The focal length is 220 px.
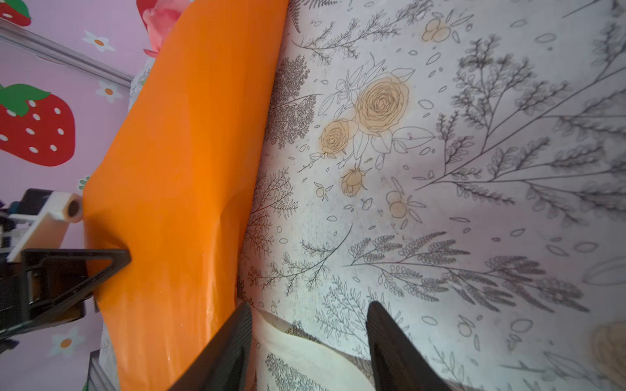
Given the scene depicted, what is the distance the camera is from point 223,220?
0.184m

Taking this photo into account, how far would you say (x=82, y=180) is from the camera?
1.954ft

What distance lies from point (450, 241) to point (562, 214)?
0.150 ft

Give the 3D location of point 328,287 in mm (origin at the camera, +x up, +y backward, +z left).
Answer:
(-70, -168, -15)

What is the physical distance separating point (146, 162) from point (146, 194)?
3.2cm

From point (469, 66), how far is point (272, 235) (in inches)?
7.42

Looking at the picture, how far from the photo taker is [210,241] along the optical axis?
0.183 m

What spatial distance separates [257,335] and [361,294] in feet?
0.389

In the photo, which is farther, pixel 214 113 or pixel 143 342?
pixel 143 342

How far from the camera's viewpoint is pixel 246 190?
0.679 ft

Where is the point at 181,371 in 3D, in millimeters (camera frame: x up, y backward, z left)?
(-160, -207, 121)

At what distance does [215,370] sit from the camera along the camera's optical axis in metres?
0.061

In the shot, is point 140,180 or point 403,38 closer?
point 403,38

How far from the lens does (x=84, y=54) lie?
1.974ft

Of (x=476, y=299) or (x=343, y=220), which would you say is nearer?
(x=476, y=299)

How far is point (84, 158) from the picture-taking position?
604mm

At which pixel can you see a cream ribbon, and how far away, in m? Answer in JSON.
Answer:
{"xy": [305, 359], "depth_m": 0.173}

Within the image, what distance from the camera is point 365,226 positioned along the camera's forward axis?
15.5cm
